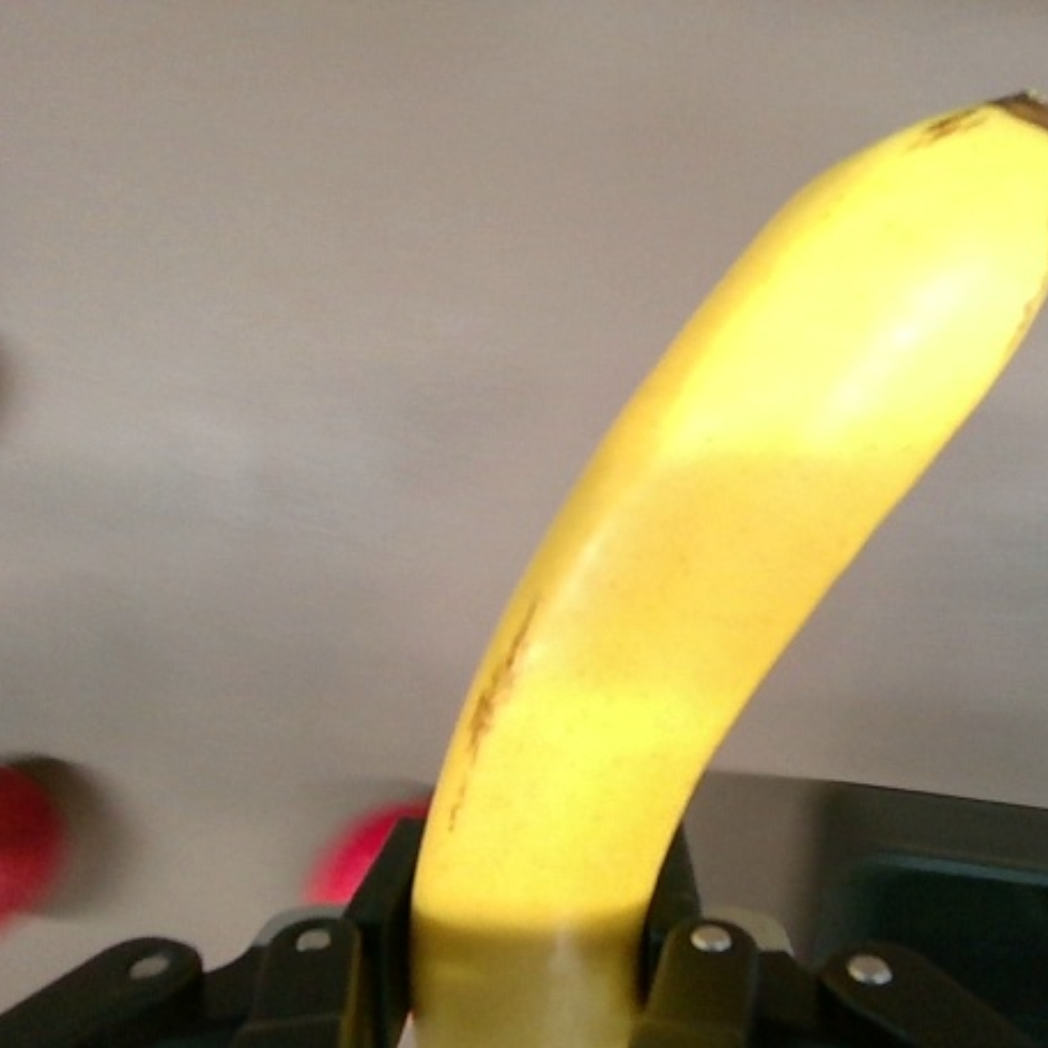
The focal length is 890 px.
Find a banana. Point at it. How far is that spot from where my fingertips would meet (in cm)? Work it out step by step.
Where the fingertips would meet: at (535, 898), depth ≈ 16.4 cm
Banana: at (883, 299), depth ≈ 10.0 cm
Forward = object depth - fingertip depth = 10.0 - 16.4 = -6.4 cm
Right of the fingertips ≈ 4.3 cm
Down from the fingertips ≈ -9.2 cm
Straight-line distance = sqrt(forward^2 + right^2 + down^2) = sqrt((-6.4)^2 + 4.3^2 + (-9.2)^2) = 12.0 cm
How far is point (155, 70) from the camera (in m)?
0.360
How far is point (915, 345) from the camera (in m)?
0.099
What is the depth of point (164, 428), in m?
0.368
